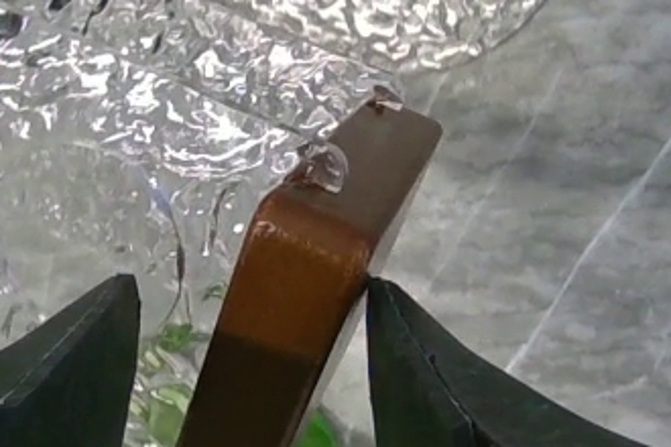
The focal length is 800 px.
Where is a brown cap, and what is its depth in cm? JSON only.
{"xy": [314, 242], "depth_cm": 12.1}
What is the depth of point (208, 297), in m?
0.15
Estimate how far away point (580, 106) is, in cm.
27.0
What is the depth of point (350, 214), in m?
0.13
